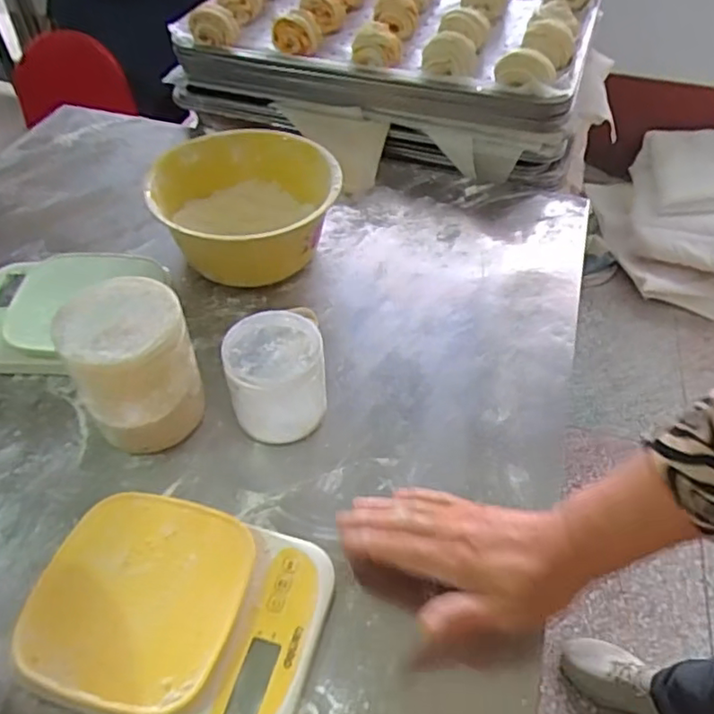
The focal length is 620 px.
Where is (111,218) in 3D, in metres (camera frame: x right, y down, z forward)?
(-0.306, -0.173, 0.769)

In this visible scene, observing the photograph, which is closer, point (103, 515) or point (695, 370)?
point (103, 515)

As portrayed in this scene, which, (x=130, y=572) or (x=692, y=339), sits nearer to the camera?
(x=130, y=572)

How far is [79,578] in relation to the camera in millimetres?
438

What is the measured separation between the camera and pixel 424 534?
17.51 inches

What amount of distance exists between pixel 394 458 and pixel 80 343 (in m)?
0.271

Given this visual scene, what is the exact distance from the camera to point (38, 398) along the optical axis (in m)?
0.585

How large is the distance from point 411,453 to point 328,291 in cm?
22.4

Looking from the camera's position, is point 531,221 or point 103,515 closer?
point 103,515

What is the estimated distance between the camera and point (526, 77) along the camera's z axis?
77.8 cm

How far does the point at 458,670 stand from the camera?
0.425m

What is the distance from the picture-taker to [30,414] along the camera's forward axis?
0.569 metres

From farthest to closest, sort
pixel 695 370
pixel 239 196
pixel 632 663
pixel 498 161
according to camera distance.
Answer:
pixel 695 370 → pixel 632 663 → pixel 498 161 → pixel 239 196

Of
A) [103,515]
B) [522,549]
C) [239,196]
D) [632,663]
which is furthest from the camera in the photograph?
[632,663]

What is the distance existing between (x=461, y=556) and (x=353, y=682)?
0.112m

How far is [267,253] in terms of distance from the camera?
65.0 cm

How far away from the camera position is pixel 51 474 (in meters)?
0.528

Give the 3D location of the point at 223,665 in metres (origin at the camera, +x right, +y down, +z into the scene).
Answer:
(-0.089, 0.205, 0.411)

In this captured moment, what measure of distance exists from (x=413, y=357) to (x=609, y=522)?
262 mm

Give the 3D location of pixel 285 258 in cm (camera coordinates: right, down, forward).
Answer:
(-7.7, -10.6, 66.5)

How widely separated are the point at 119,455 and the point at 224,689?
0.738 feet

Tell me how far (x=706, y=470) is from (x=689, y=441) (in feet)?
0.062

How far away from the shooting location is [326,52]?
93.4cm
